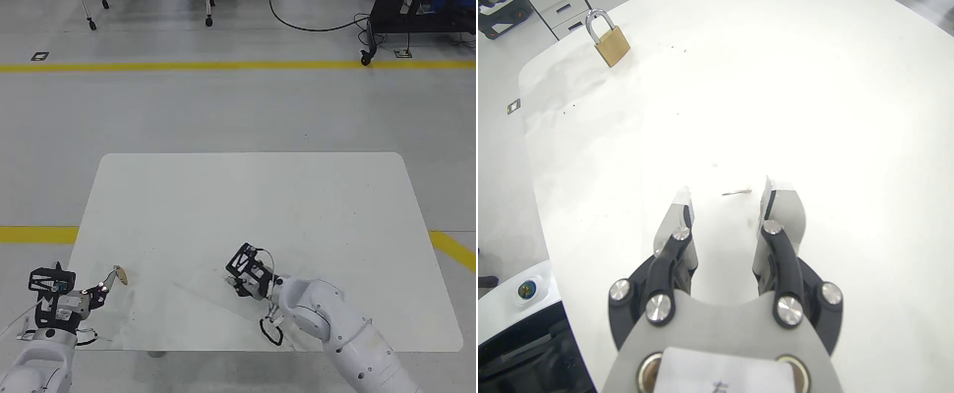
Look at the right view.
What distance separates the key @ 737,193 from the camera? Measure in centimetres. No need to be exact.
16 centimetres

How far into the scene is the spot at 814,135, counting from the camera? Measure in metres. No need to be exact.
0.17 metres

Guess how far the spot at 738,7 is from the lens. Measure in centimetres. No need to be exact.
26 centimetres

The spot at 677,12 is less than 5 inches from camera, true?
no

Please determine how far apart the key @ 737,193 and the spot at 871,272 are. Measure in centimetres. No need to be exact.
12 centimetres

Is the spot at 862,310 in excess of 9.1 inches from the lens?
no

